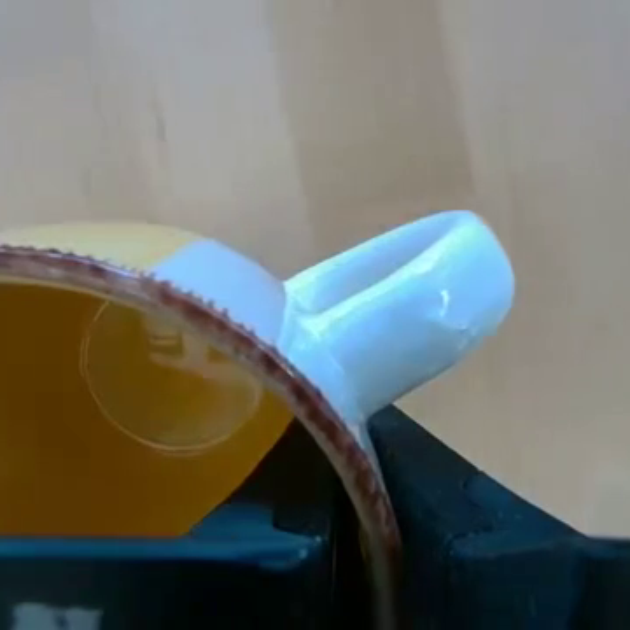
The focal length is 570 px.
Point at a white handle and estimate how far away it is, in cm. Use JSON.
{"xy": [398, 305], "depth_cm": 9.4}
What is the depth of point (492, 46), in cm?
15.2
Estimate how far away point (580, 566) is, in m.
0.036
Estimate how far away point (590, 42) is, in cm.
15.2
